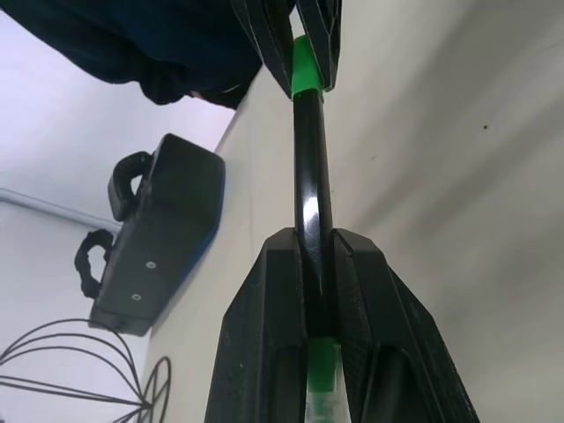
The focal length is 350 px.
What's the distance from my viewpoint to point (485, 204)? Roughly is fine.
15 cm
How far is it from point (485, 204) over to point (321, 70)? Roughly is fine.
9 cm
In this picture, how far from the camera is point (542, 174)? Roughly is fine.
13 cm
